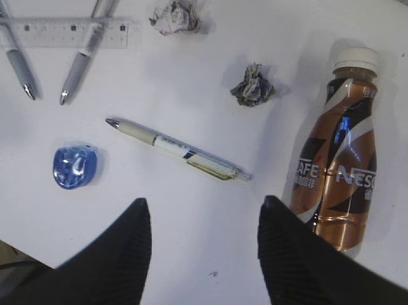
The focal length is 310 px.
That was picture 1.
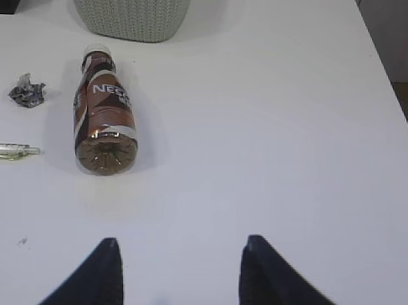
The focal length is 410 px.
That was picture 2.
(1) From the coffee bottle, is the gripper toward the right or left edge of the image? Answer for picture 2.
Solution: Right
